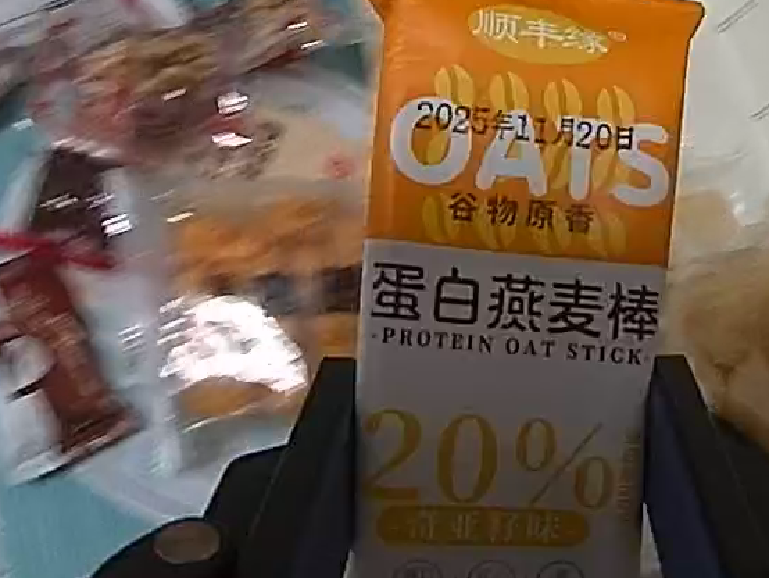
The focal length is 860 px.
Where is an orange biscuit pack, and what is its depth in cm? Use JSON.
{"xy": [530, 100], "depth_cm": 10.8}
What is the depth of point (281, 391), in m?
0.277
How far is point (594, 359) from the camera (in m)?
0.110
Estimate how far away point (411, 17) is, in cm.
10.7
